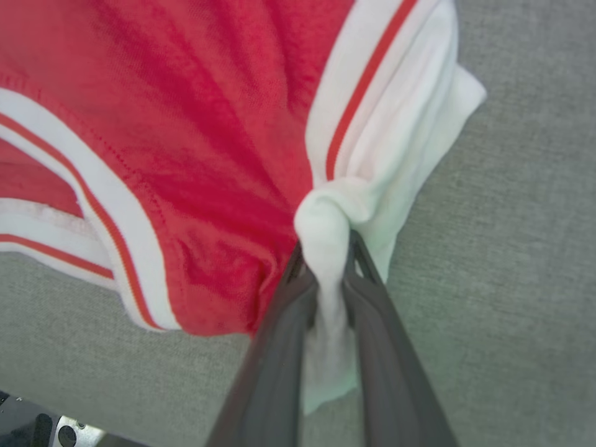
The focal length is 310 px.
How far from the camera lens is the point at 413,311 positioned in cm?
10.6

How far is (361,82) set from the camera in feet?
0.310

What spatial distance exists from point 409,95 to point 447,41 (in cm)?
1.9

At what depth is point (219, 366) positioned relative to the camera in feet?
0.395

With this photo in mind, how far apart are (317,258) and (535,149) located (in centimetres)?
8.6

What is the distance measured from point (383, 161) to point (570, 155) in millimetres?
69

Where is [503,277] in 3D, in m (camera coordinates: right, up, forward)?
(0.073, -0.019, 0.101)

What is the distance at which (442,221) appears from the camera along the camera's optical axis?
10.2 centimetres

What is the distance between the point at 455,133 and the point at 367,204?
1.64 inches

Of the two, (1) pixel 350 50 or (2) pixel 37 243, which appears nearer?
(1) pixel 350 50

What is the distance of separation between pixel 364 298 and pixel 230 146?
0.229ft

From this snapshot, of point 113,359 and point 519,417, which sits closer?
point 519,417

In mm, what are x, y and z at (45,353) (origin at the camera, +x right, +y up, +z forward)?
(-108, -56, 135)

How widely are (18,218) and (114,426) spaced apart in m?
0.095

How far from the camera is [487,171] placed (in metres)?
0.099

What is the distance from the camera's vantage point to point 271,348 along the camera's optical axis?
63 mm

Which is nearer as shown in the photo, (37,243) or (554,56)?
(554,56)

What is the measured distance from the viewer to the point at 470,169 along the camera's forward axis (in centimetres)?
10.0

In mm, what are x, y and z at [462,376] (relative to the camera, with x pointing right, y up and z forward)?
(60, -56, 105)

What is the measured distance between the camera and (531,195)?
0.098 m

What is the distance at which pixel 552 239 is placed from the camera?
9.7 centimetres
